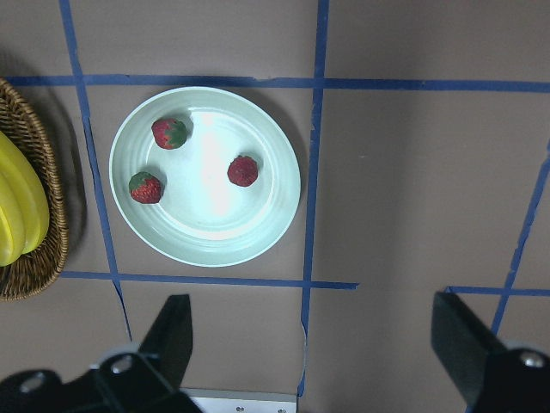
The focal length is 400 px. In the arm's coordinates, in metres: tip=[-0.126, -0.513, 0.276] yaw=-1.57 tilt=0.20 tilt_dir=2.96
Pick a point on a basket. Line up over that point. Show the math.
Basket: pixel (58, 223)
Going straight down, the gripper lands at: (308, 137)
Offset right in the image ≈ -0.266 m
Offset up in the image ≈ -0.084 m
Image right, in the arm's axes = (cos(yaw), sin(yaw)) = (cos(-1.57), sin(-1.57)) = (0.001, -1.000)
Image up, in the arm's axes = (-sin(yaw), cos(yaw)) = (1.000, 0.001)
Move = offset right * image right + offset up * image up = -0.266 * (0.001, -1.000) + (-0.084) * (1.000, 0.001) = (-0.084, 0.266) m
New position = tip + move = (-0.126, -0.513) + (-0.084, 0.266) = (-0.210, -0.247) m
Length of the move = sqrt((-0.084)^2 + 0.266^2) = 0.279 m
Lined up already (within 0.02 m)? 0.279 >= 0.02, so no
